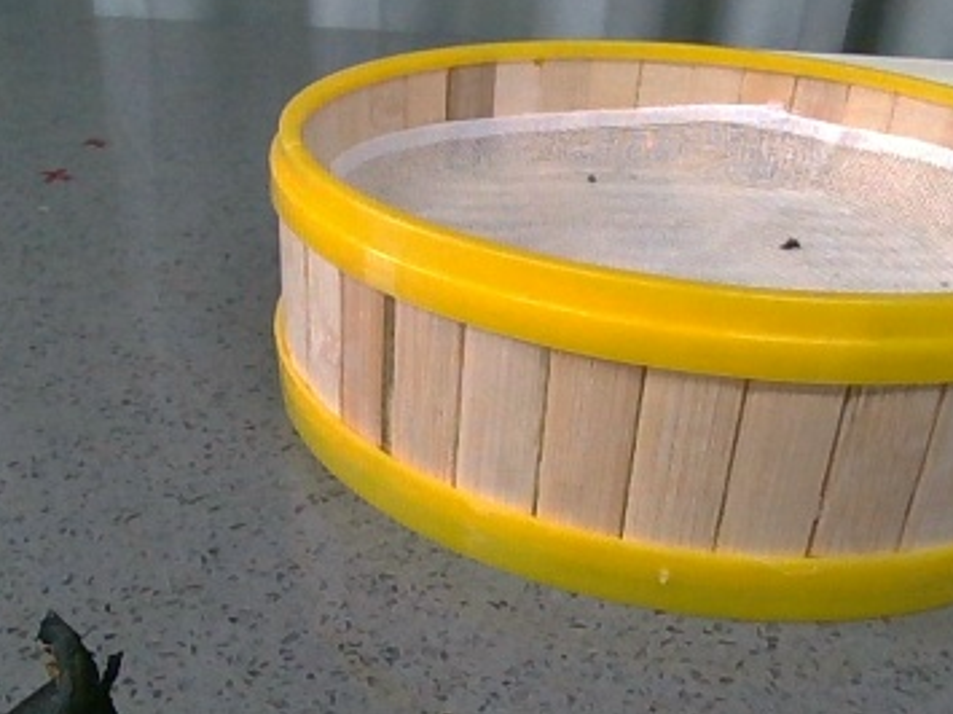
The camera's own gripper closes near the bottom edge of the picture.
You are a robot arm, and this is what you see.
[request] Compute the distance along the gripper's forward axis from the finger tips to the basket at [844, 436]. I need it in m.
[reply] 0.090
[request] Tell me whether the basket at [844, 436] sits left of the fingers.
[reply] Nope.
